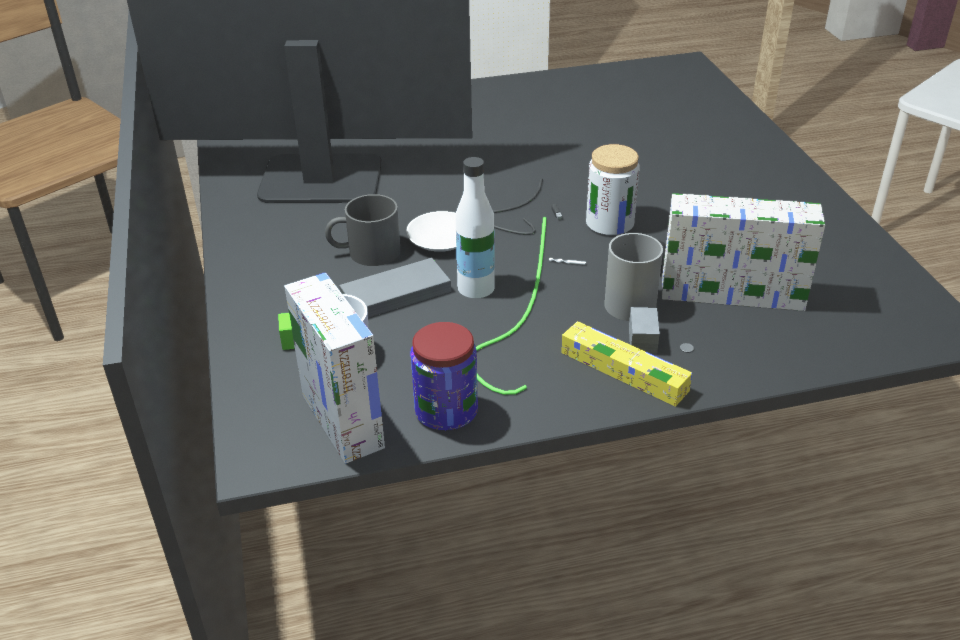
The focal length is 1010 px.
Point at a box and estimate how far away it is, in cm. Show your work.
Location: (336, 366)
Edge pixels: (322, 274), (353, 460)
Span in pixels = √((353 − 322)² + (460 − 274)²) = 189 px
Real span ≈ 24.8 cm
Distance from the camera = focal length × real span / span in pixels = 1010 × 24.8 / 189 = 132.5 cm
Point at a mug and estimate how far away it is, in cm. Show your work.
Location: (632, 276)
Edge pixels: (627, 320), (637, 233)
Span in pixels = √((637 − 627)² + (320 − 233)²) = 88 px
Real span ≈ 13.7 cm
Distance from the camera = focal length × real span / span in pixels = 1010 × 13.7 / 88 = 157.2 cm
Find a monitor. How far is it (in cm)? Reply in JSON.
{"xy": [307, 80], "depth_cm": 175.7}
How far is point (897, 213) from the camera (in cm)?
323.3
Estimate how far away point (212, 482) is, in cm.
183.6
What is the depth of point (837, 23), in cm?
430.3
